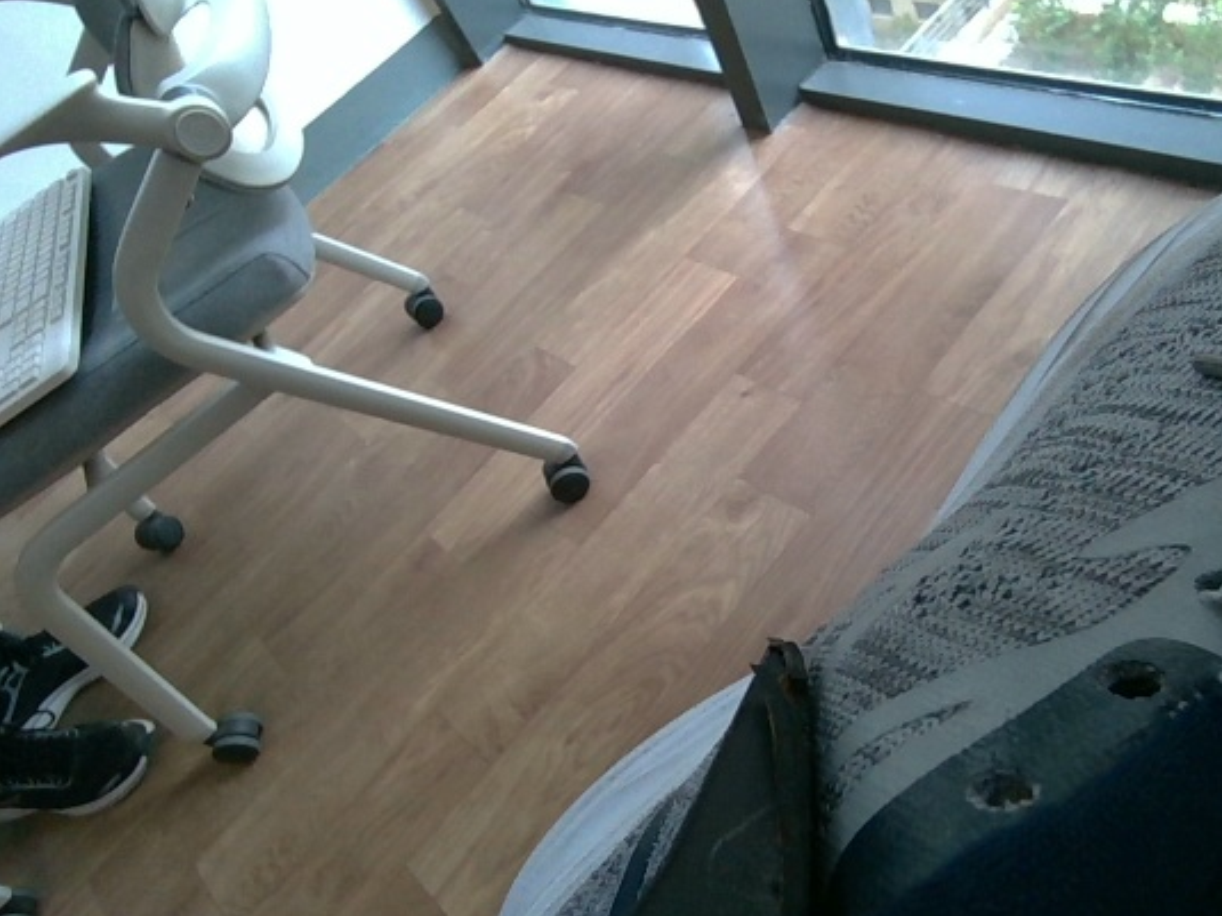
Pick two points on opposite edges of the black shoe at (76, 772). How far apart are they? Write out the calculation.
Actual size ≈ 9.0 cm
Edge pixels: (73, 727), (79, 813)
Size in pixels = √((79 − 73)² + (813 − 727)²) = 86 px
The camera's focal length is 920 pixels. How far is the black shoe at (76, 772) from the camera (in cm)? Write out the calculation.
Depth = focal length × actual size ÷ size in pixels = 920 × 9.0 ÷ 86 = 96.3 cm
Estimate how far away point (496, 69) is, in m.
1.81
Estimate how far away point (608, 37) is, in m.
1.70
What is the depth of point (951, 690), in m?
0.08
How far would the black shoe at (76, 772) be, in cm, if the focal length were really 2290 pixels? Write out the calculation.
Depth = focal length × actual size ÷ size in pixels = 2290 × 9.0 ÷ 86 = 239.7 cm
